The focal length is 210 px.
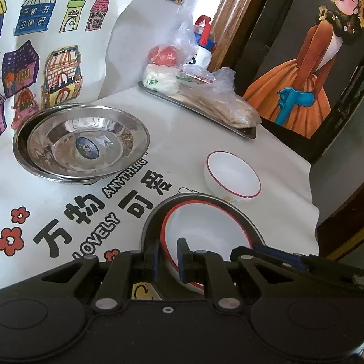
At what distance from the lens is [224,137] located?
1.405 ft

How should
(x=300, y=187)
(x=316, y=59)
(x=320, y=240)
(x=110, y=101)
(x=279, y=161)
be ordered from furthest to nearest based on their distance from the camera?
(x=320, y=240)
(x=316, y=59)
(x=279, y=161)
(x=300, y=187)
(x=110, y=101)

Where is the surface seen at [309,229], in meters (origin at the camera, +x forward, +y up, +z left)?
(0.325, -0.084, -0.235)

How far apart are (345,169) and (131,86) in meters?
1.365

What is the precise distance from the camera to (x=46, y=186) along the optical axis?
20.1cm

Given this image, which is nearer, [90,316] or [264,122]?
[90,316]

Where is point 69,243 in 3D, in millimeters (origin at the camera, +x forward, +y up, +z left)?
(171, -58, 106)

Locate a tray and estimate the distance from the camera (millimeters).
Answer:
(244, 131), 464 millimeters

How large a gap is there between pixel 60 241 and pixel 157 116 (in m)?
0.300

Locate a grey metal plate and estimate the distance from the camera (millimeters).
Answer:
(154, 221), 159 millimeters

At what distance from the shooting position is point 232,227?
0.600 ft

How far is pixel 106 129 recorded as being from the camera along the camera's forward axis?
28.5cm

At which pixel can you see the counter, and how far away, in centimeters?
(272, 156), 46.0 centimeters

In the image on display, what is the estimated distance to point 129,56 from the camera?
0.382 meters

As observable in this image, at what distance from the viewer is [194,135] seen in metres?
0.389

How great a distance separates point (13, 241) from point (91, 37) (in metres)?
0.311

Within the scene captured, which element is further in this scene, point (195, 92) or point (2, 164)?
point (195, 92)

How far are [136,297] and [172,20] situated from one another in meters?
0.580

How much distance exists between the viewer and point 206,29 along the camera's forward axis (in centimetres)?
43.4

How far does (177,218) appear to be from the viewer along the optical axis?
0.168 m
